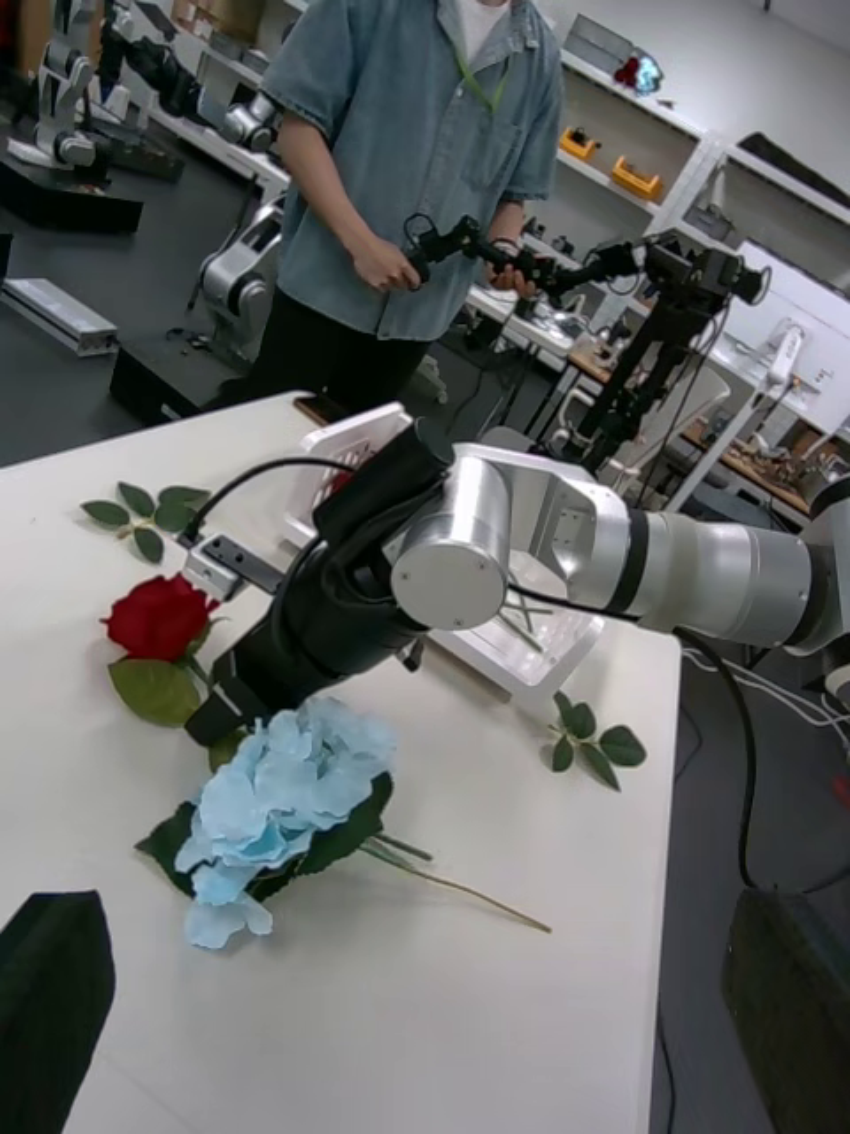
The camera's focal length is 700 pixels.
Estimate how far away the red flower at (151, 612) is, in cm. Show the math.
Physical span ≈ 5.8 cm
Edges: (129, 595), (190, 644)
Span in the image = √((190 - 129)² + (644 - 595)²) = 78 px
Depth = focal length × physical span / span in the image = 700 × 5.8 / 78 = 52.1 cm
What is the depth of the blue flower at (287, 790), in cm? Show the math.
Physical span ≈ 16.3 cm
Edges: (186, 928), (348, 708)
Span in the image = √((348 - 186)² + (928 - 708)²) = 273 px
Depth = focal length × physical span / span in the image = 700 × 16.3 / 273 = 41.8 cm
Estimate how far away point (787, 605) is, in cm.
43.4
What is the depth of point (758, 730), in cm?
254.0
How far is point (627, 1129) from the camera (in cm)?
43.9
